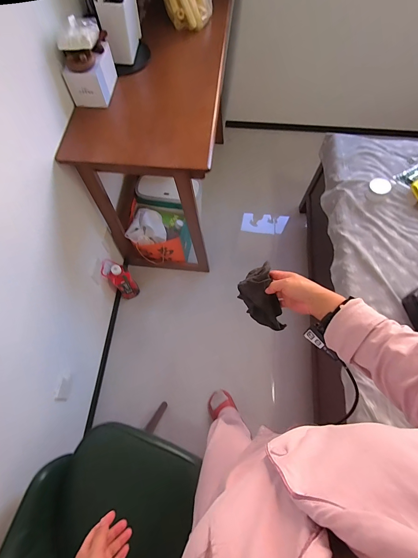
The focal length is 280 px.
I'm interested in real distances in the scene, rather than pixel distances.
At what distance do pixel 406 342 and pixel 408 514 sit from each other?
9.32 inches

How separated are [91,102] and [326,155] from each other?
94.3 centimetres

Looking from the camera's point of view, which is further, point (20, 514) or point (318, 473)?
point (20, 514)

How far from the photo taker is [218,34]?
99.8cm

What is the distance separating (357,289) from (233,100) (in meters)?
1.35

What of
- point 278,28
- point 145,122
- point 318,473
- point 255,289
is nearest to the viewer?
point 318,473

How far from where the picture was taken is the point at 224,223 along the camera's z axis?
220.3 cm

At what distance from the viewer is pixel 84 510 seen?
0.66m

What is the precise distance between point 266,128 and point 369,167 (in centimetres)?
95.6

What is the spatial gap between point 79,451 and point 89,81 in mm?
1037

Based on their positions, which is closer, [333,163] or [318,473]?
[318,473]

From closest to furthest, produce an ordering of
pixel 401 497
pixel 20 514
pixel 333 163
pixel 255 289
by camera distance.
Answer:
pixel 401 497 → pixel 255 289 → pixel 20 514 → pixel 333 163

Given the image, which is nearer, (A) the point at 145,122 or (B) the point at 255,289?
(B) the point at 255,289

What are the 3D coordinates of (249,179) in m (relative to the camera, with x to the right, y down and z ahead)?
(0.293, -0.729, 2.071)

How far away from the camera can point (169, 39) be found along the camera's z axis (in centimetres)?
103.9

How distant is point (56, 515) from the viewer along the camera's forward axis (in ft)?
2.16

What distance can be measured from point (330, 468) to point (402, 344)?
0.22m

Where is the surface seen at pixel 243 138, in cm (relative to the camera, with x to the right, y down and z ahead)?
(22.2, -92.0, 186.0)

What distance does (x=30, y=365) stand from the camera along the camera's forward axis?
0.77 meters

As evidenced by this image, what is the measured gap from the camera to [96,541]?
1.292 ft

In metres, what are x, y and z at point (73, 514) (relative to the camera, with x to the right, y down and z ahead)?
(-0.328, 0.569, 0.652)

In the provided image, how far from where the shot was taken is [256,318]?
0.56 m

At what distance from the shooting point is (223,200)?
83.44 inches
